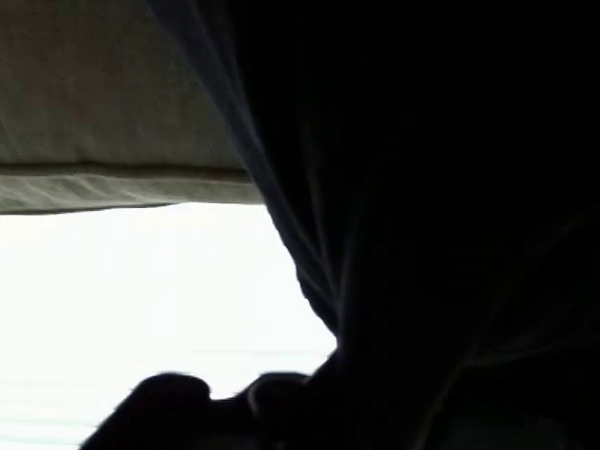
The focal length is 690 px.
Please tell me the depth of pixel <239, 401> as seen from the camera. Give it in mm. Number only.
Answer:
119
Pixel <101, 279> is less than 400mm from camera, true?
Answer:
No
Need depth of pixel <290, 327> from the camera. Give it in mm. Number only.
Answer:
648
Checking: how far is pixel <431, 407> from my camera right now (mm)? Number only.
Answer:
118
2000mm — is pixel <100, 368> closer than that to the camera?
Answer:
Yes
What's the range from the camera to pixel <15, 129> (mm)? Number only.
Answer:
427
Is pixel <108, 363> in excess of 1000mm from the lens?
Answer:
No
